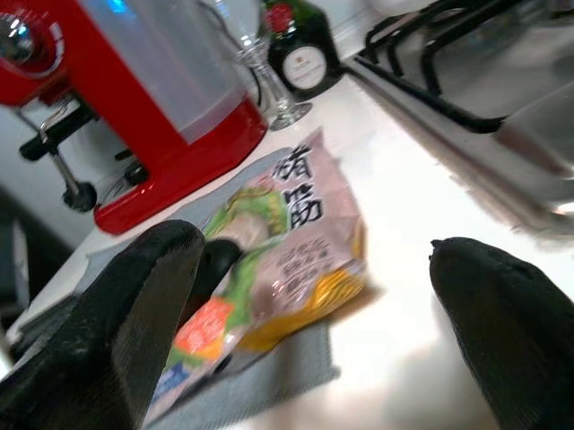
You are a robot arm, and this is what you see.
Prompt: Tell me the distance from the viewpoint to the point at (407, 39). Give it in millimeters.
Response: About 365 millimeters.

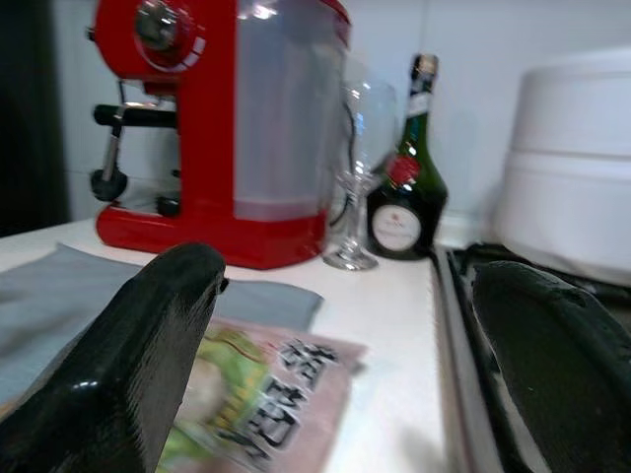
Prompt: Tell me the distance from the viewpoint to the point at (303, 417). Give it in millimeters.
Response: About 181 millimeters.

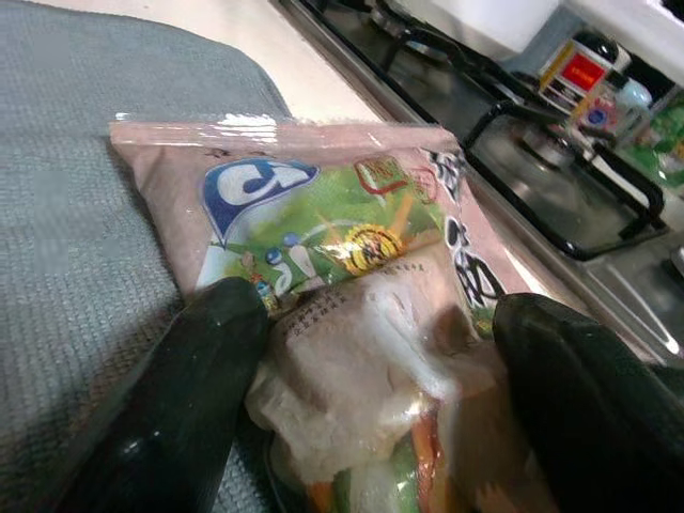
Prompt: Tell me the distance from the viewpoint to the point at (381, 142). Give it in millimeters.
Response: About 154 millimeters.

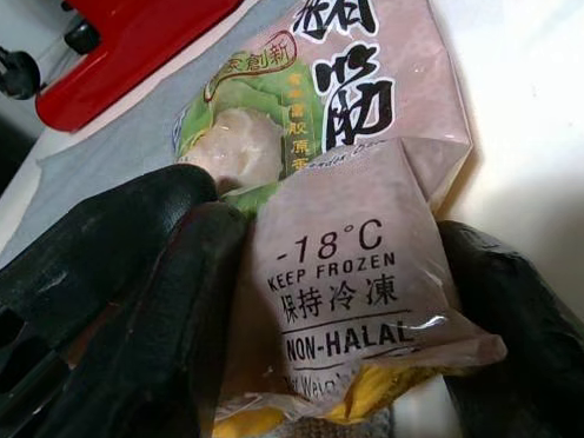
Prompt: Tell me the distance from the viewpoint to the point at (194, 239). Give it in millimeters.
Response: About 83 millimeters.

